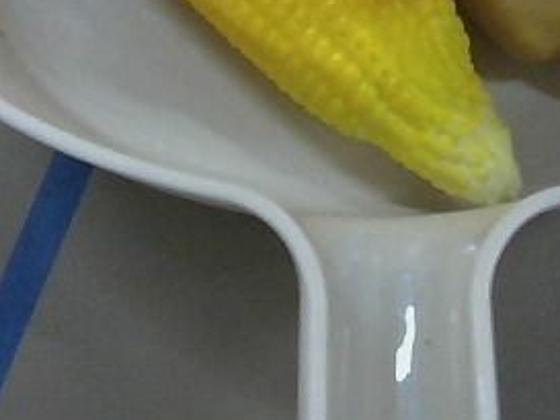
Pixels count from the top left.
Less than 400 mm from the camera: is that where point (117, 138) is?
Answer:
yes
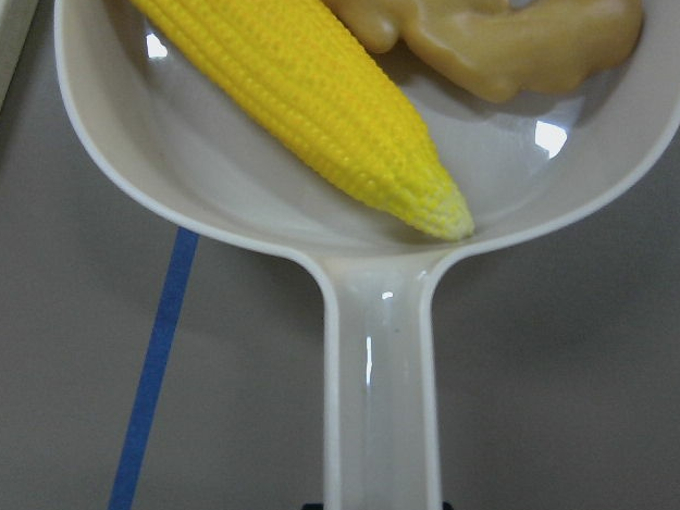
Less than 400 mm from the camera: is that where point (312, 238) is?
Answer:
yes
